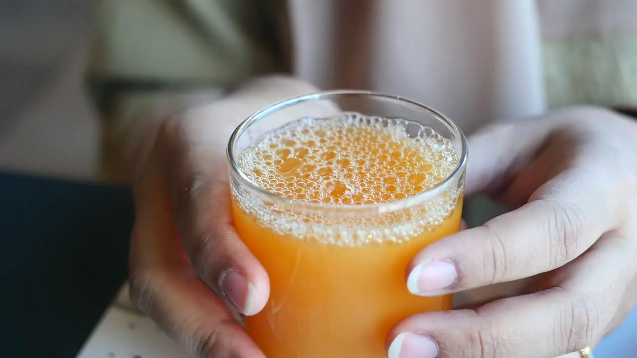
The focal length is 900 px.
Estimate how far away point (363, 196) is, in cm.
29.0
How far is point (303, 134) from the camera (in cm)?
32.9
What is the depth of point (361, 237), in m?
0.266
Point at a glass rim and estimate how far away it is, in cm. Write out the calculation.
Location: (341, 206)
Edges: (228, 145), (465, 162)
Apparent size = sqrt((465 - 228)**2 + (162 - 145)**2) = 238 px
True size ~ 7.2 cm
Depth = focal length * true size / apparent size = 900 * 7.2 / 238 = 27.2 cm
